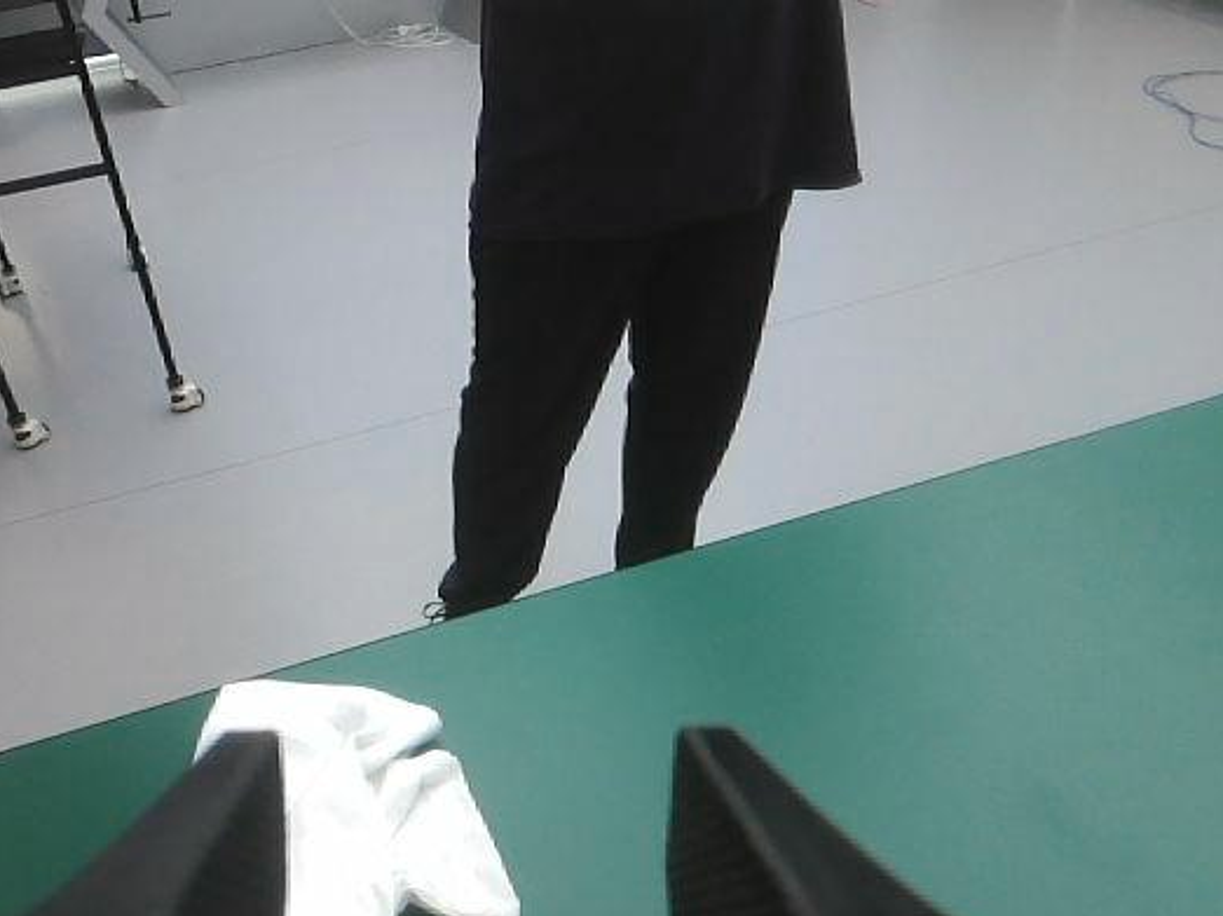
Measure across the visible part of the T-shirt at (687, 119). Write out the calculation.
Real size: about 38.7 cm
Opposite edges: (481, 119), (851, 119)
Size in the image = 851 - 481 = 370 px
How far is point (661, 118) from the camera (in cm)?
110.2
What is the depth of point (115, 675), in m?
1.877
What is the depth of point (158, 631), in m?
1.955
